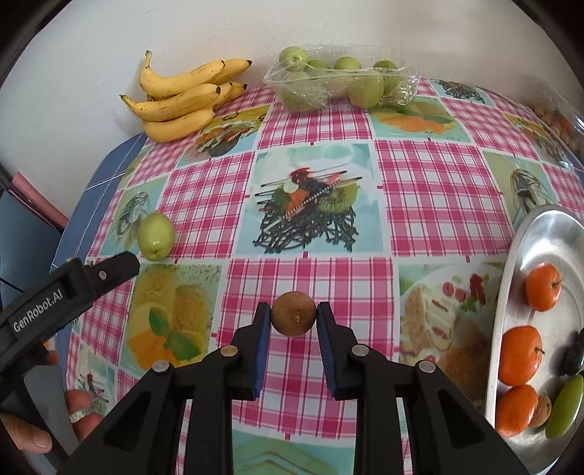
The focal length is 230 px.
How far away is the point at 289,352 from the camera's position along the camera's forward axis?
0.137 metres

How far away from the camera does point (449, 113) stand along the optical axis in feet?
0.626

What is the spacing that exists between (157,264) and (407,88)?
0.328 meters

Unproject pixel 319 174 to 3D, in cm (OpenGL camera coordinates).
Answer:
(2.6, 6.9, -19.2)

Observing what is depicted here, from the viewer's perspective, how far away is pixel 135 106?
0.255 meters

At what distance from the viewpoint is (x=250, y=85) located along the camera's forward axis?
314 mm

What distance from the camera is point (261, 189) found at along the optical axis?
202mm

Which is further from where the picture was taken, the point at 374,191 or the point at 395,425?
the point at 374,191

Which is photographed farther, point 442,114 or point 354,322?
point 442,114

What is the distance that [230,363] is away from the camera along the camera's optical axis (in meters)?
0.067

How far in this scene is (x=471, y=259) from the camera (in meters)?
0.126

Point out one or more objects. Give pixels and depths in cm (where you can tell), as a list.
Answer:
- brown kiwi (294, 318): 11.4 cm
- metal tray (518, 256)

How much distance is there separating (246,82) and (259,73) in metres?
0.028

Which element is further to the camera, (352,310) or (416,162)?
(416,162)

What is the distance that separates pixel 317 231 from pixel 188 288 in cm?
11.8

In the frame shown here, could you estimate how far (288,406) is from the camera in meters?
0.120

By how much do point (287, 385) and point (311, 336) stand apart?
37 mm

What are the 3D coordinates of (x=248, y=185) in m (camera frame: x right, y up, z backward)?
(-0.041, 0.063, -0.208)
